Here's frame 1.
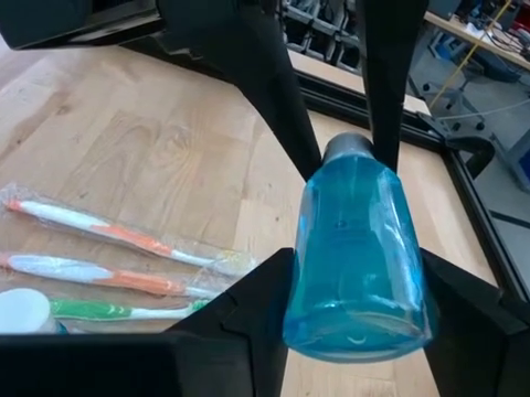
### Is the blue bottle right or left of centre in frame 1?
right

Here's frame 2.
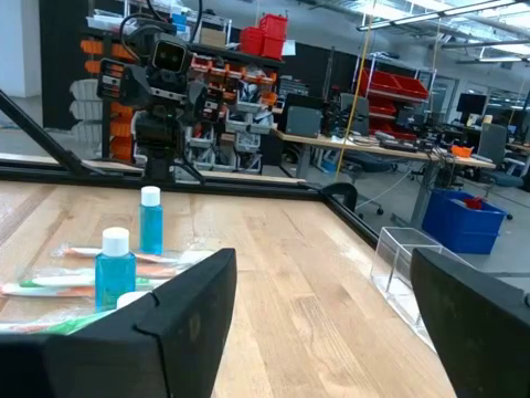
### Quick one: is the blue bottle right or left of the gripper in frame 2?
left

